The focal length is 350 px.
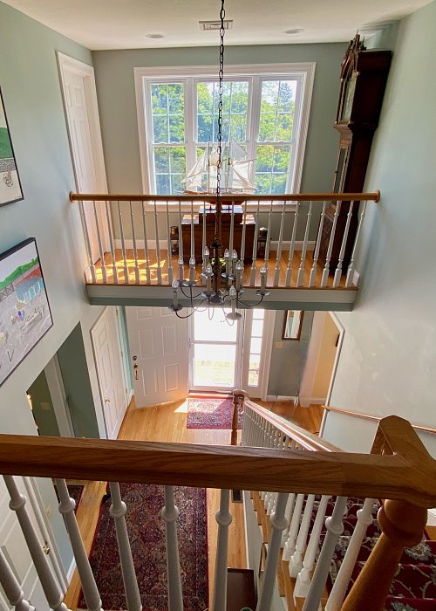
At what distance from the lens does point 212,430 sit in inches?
208

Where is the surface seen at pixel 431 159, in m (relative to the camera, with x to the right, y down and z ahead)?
(1.49, -1.02, 2.45)

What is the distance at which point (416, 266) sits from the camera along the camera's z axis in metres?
2.52

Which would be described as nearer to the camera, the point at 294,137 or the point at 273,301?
the point at 273,301

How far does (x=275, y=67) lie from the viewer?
4125 mm

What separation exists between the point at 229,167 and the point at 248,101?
1047 mm

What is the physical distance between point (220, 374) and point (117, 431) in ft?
6.29

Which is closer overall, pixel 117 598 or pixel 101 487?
pixel 117 598

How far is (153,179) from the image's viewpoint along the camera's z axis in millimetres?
4773

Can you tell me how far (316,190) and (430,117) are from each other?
7.19 ft

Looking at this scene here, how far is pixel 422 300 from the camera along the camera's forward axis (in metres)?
2.42

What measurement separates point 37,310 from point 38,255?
44cm

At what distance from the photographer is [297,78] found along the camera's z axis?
167 inches

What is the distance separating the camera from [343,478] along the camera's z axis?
1.90 feet

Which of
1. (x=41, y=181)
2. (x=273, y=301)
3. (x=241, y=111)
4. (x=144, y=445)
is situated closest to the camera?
(x=144, y=445)

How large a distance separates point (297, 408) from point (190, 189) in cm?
389

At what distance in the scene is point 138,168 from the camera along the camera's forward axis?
4.62m

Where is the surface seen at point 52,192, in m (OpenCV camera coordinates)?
(-1.45, -0.99, 3.08)

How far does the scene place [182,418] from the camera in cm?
548

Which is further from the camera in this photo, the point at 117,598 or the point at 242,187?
the point at 242,187

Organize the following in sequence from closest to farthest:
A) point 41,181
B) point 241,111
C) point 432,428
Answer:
point 432,428, point 41,181, point 241,111

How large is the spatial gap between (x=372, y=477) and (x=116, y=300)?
3.56 meters

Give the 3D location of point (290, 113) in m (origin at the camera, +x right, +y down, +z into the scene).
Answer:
(0.92, -2.41, 4.42)
